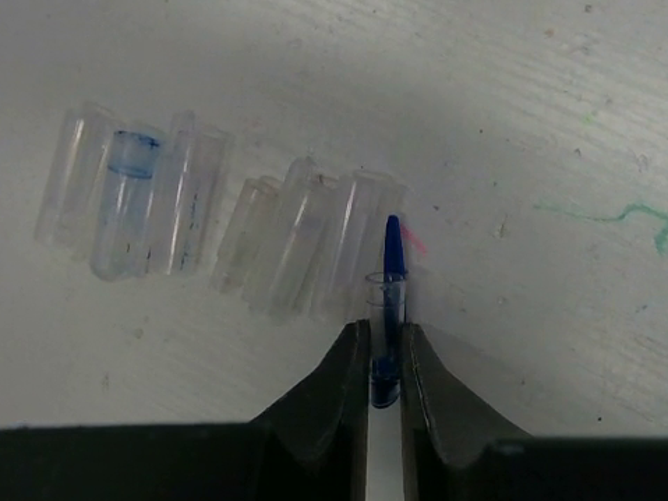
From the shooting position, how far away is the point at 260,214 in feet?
0.515

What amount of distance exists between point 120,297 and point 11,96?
0.068m

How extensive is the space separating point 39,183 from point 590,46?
0.161 metres

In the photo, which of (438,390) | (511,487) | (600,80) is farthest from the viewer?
(600,80)

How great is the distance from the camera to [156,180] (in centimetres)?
16.4

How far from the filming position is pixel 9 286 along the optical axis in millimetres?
185

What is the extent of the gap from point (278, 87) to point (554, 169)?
7.6 centimetres

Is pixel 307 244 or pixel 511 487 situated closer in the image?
pixel 511 487

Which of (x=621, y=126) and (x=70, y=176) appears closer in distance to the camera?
(x=621, y=126)

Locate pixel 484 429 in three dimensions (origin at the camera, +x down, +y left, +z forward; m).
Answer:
(0.027, -0.022, 0.080)

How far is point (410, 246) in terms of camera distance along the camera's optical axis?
14.7cm

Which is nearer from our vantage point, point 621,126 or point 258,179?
point 621,126

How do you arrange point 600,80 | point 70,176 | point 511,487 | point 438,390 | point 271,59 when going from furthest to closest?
1. point 70,176
2. point 271,59
3. point 600,80
4. point 438,390
5. point 511,487

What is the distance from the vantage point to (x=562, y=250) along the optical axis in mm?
137

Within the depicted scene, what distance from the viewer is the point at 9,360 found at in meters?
0.191

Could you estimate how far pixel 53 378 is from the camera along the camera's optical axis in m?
0.187

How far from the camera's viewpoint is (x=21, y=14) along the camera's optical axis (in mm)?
166

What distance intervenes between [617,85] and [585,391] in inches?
3.13

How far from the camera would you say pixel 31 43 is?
167mm

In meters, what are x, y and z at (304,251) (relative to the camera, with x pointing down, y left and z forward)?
(0.000, 0.008, 0.155)

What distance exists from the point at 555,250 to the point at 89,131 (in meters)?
0.136

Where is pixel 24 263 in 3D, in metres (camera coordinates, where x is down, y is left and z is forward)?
(0.004, 0.097, 0.182)
